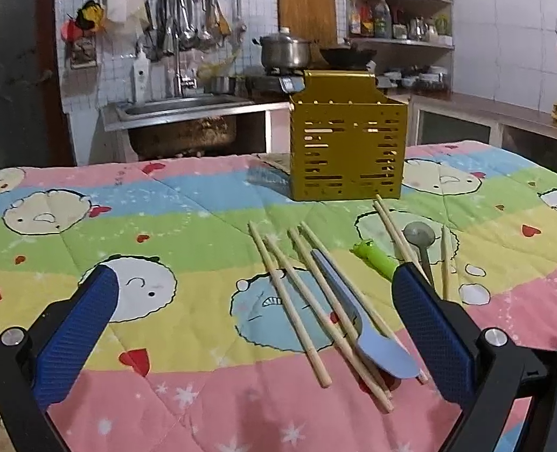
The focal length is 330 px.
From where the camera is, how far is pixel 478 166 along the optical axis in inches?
20.50

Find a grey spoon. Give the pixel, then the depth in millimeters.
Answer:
(419,237), 335 millimeters

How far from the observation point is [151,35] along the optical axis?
4.313 feet

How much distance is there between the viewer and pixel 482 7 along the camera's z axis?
4.797ft

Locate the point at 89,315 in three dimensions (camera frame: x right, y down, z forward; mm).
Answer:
(-55, 29, 86)

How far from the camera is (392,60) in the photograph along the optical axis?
2084 mm

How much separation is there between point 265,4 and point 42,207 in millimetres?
1713

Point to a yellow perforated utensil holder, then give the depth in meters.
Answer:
[348, 150], 0.410 meters

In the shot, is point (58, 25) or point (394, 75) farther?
point (394, 75)

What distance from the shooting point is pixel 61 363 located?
0.07 metres

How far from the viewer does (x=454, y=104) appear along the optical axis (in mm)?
1405

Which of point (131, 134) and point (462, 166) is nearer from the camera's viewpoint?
point (462, 166)

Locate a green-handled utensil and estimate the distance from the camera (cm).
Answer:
(375, 258), 30.6 cm

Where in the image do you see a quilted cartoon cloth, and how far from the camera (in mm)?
(38, 252), 292 mm

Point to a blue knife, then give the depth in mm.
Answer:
[367,330], 223 mm

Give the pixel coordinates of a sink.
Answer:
[178,107]

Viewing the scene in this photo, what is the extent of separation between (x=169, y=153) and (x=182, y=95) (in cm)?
43.5

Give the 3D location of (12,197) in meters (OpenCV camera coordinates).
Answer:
(-0.414, -0.028, 0.398)

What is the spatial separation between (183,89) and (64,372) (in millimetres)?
1609

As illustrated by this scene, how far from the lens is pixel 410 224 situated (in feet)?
1.18

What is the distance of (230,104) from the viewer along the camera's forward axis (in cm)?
119.9

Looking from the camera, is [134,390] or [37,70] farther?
[37,70]

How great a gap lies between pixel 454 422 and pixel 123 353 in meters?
0.22
